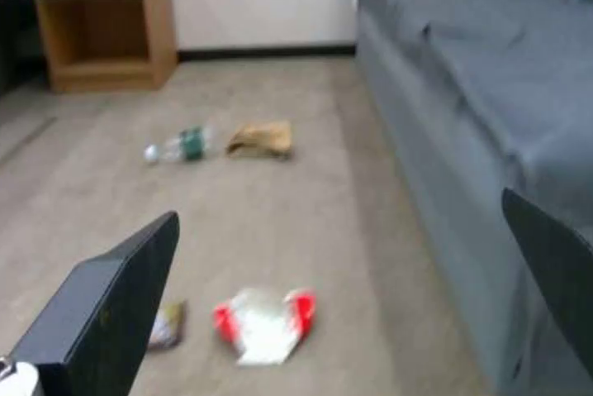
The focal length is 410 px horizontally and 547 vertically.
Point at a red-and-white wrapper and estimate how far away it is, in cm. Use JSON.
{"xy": [267, 321], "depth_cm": 62.2}
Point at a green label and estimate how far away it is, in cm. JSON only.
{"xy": [180, 145], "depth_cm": 109.8}
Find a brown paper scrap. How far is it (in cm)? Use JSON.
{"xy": [262, 139], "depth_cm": 111.2}
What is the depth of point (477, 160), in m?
0.516
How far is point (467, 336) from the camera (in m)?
0.630
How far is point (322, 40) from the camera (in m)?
1.867
